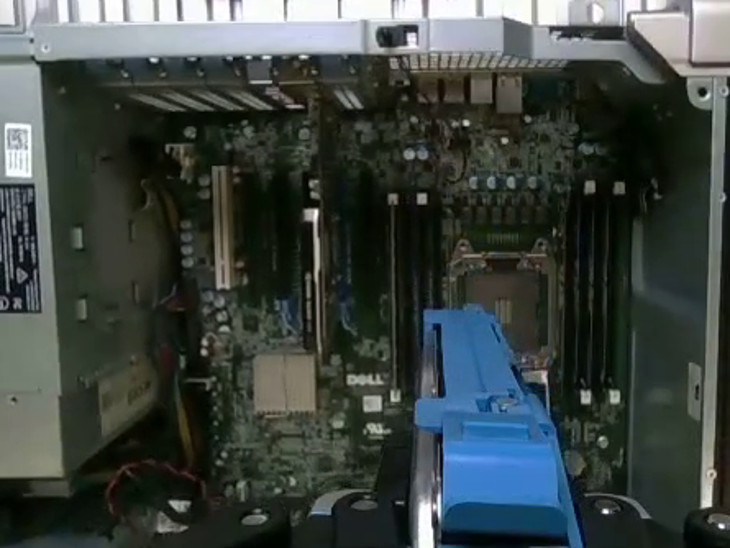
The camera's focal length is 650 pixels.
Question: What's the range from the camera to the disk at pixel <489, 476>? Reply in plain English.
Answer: From the viewpoint of this photo, the disk at pixel <489, 476> is 105 millimeters away.

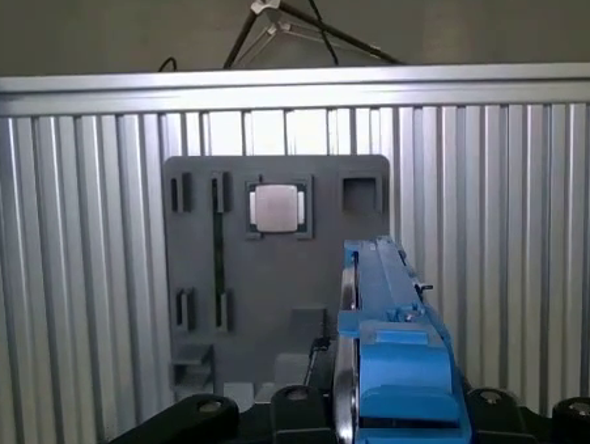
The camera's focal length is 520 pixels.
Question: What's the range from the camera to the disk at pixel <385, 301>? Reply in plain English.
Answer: From the viewpoint of this photo, the disk at pixel <385, 301> is 153 millimeters away.

